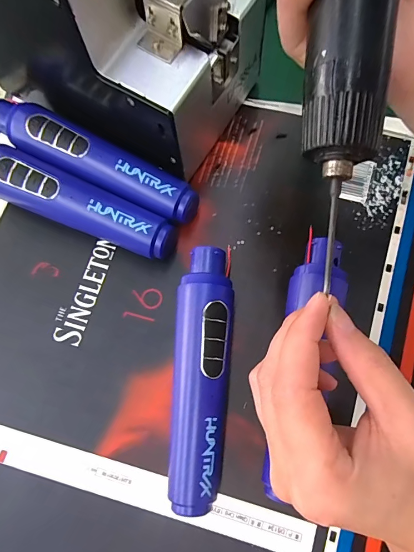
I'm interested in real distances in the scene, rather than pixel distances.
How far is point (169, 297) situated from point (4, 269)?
0.132 meters

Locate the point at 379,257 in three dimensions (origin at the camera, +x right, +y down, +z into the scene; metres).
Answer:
(0.135, -0.013, 0.272)

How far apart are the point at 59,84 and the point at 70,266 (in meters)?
0.141

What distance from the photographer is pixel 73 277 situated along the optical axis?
28.9cm

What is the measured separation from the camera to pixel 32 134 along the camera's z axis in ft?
0.958

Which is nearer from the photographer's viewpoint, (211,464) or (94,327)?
(211,464)

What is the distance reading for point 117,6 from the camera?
0.248 meters

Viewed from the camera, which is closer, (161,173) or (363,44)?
(363,44)

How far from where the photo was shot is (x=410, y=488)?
129 millimetres

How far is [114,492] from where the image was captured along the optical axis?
231 mm

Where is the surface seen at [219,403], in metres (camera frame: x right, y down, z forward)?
(0.008, 0.084, 0.220)

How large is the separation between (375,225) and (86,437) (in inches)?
10.73

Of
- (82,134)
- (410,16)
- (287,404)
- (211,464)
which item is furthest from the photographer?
(82,134)

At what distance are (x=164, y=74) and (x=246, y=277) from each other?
0.470 ft

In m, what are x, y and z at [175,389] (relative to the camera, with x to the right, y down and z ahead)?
(-0.020, 0.075, 0.227)

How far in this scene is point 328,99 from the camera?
14.9 centimetres

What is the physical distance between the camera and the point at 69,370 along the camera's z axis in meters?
0.264

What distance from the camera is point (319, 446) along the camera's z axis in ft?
0.417

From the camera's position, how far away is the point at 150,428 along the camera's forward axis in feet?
0.803

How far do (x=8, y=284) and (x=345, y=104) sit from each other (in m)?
0.264

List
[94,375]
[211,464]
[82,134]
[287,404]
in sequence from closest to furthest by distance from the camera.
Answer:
[287,404], [211,464], [94,375], [82,134]

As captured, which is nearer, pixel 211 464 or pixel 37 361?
pixel 211 464

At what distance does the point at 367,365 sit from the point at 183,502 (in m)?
0.140
